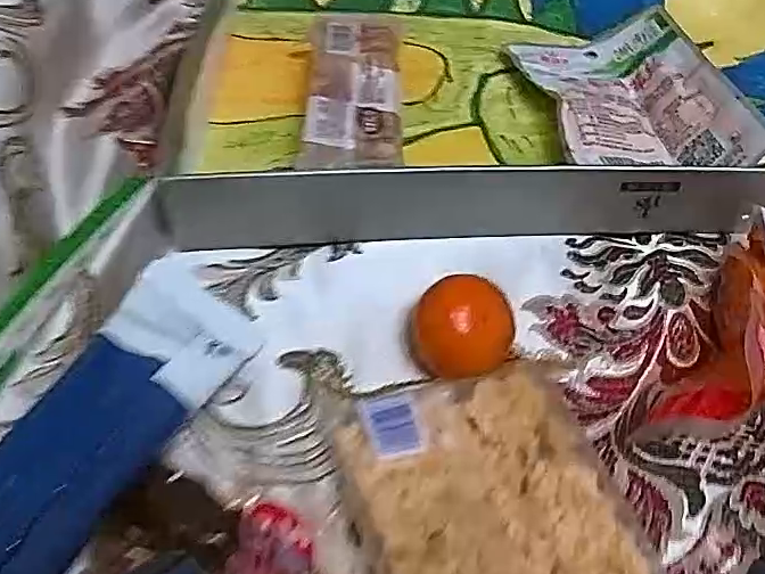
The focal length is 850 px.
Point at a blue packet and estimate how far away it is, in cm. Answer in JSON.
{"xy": [48, 488], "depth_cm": 20.2}
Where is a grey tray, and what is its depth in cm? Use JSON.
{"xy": [560, 216], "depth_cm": 32.2}
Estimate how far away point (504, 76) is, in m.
0.416
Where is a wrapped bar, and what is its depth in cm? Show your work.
Location: (352, 95)
Endpoints: (307, 92), (400, 92)
Span in pixels = 400 - 307 = 93 px
Real span: about 3.9 cm
Distance = focal length * real span / span in pixels = 850 * 3.9 / 93 = 35.6 cm
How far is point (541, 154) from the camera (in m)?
0.371
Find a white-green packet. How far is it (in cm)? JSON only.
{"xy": [646, 95], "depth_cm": 39.5}
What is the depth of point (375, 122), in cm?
32.5
